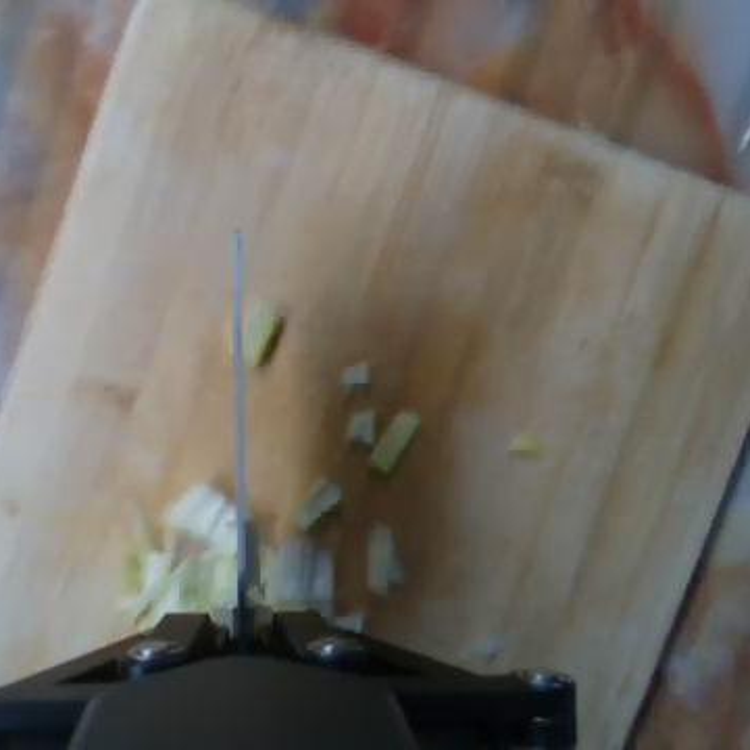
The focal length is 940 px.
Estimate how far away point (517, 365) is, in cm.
30.9
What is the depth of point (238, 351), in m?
0.301
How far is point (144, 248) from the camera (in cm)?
29.6
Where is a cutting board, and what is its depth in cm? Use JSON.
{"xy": [553, 284], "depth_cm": 30.8}
